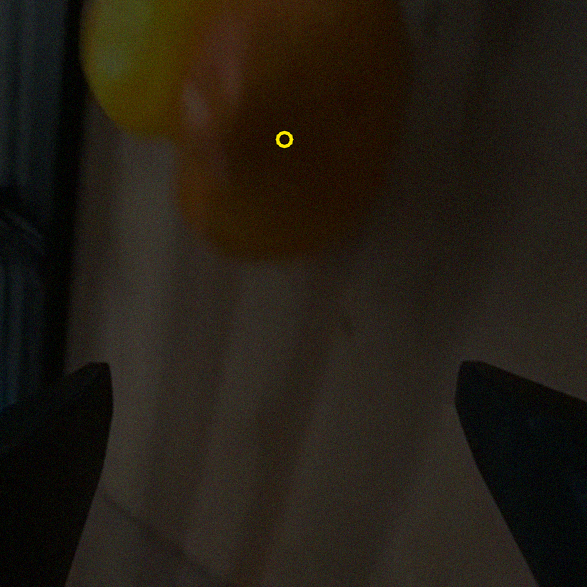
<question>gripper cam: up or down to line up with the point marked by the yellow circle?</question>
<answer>Up, in the camera frame.</answer>
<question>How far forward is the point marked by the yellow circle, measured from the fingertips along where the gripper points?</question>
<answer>Roughly 1.7 inches.</answer>
